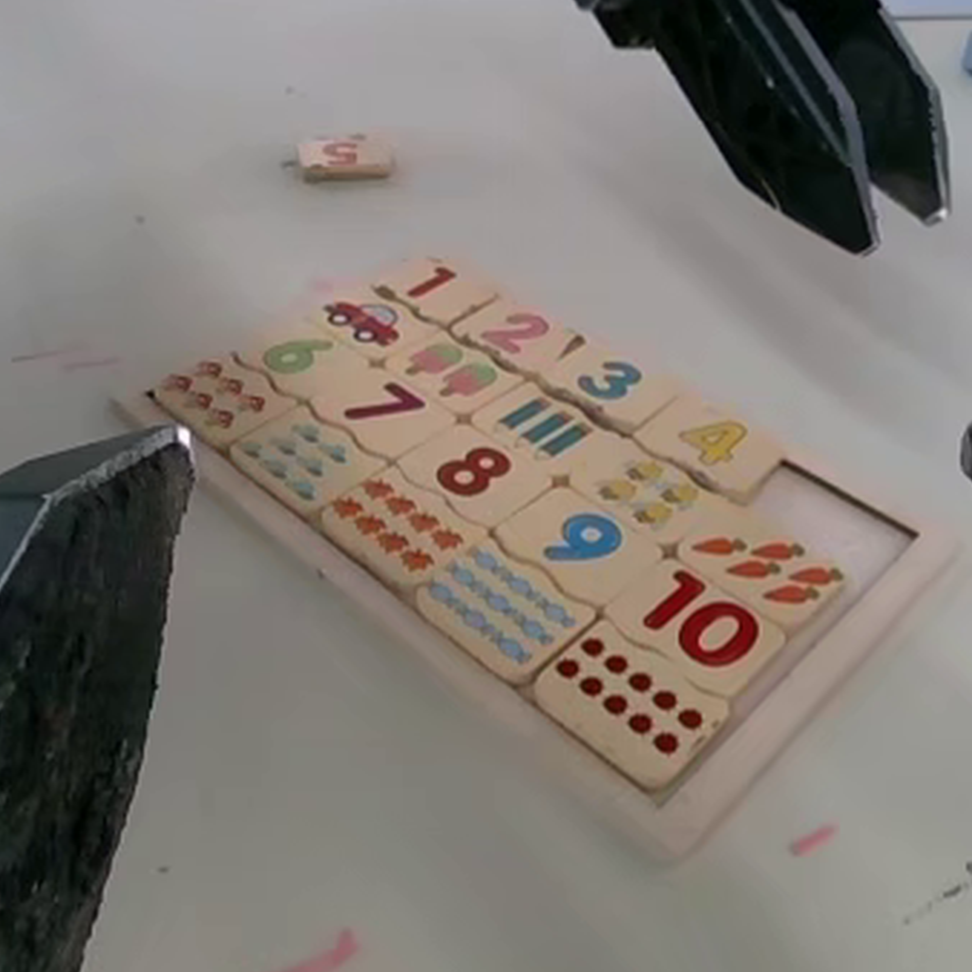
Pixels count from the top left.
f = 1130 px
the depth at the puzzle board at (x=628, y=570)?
About 27.3 cm from the camera.
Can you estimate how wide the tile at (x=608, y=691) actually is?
Just about 3.6 cm.
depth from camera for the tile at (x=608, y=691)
Maybe 24.4 cm.
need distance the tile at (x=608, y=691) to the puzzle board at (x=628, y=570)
The distance is about 3.7 cm.
